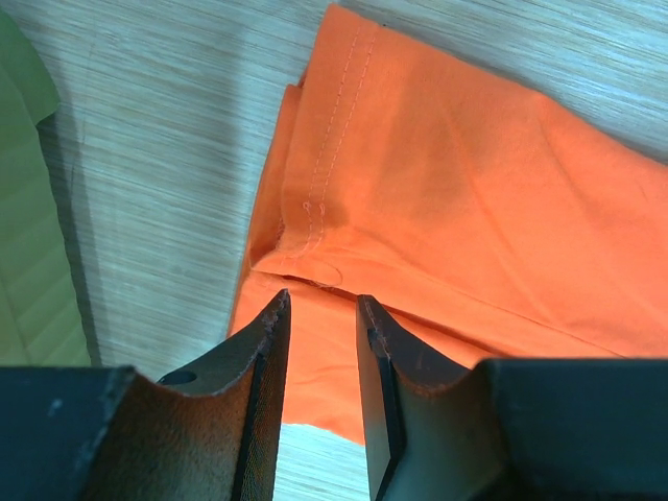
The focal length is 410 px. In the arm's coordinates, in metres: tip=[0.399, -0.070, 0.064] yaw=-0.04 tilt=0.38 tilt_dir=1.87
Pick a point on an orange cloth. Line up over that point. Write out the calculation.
Orange cloth: pixel (432, 187)
Spot straight below the gripper: (340, 241)
Error right in the image ≈ 0.039 m
Error up in the image ≈ 0.029 m
Image right, in the arm's axes = (cos(yaw), sin(yaw)) = (cos(-0.04), sin(-0.04)) = (0.999, -0.040)
Image up, in the arm's axes = (-sin(yaw), cos(yaw)) = (0.040, 0.999)
Move = error right × image right + error up × image up = 0.039 × (0.999, -0.040) + 0.029 × (0.040, 0.999) = (0.040, 0.027) m
Goal = tip + move = (0.399, -0.070) + (0.040, 0.027) = (0.439, -0.043) m
Distance to move = √(0.040² + 0.027²) = 0.048 m
Already lined up (within 0.02 m)? 0.048 ≥ 0.02, so no
